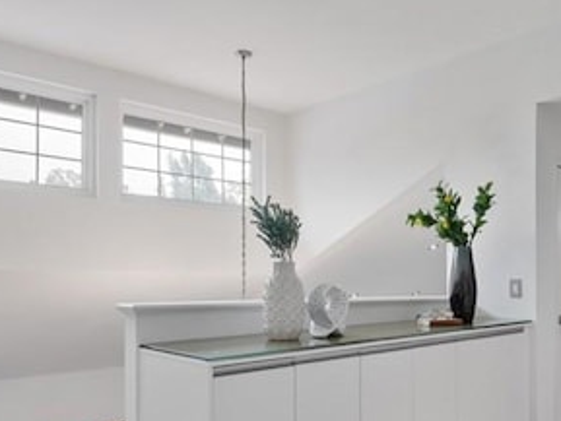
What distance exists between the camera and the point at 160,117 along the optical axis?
190 inches

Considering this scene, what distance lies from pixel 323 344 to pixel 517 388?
1670 mm

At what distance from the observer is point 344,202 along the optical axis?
16.1ft

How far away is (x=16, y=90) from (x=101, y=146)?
64 cm

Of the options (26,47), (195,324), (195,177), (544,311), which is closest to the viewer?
(195,324)

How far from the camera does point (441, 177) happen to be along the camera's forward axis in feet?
13.9

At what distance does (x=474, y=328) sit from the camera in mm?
3119

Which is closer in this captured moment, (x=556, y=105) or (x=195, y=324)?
(x=195, y=324)

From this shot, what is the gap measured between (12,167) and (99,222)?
658 millimetres

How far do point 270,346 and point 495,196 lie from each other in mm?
2149

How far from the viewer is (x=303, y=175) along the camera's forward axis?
5.34 metres

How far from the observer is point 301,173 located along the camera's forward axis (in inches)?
211

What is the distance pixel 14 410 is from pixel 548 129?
4.71 meters

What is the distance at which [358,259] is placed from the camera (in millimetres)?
5039

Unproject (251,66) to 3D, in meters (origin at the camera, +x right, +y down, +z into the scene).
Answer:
(-0.19, -1.06, 4.39)

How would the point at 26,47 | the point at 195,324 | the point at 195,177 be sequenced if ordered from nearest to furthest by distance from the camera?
1. the point at 195,324
2. the point at 26,47
3. the point at 195,177

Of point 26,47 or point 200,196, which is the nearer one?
point 26,47

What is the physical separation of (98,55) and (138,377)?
8.79 feet

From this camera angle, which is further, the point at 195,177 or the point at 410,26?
the point at 195,177

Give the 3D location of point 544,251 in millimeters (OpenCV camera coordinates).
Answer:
(1735, 266, 3477)

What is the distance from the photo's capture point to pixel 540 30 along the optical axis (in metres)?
3.53

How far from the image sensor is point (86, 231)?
4267 millimetres

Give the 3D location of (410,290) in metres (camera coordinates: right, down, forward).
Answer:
(1.23, 0.75, 5.10)
